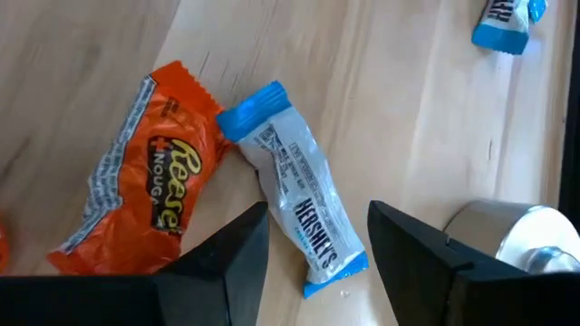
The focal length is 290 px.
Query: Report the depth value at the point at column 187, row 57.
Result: I'd say 111 mm.
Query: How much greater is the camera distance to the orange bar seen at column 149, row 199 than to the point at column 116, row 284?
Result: Looks like 49 mm.
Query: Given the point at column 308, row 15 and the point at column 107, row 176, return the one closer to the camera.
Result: the point at column 107, row 176
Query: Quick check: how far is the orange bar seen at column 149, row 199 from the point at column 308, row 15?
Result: Best guess: 108 mm.
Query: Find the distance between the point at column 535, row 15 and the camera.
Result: Depth: 240 mm.
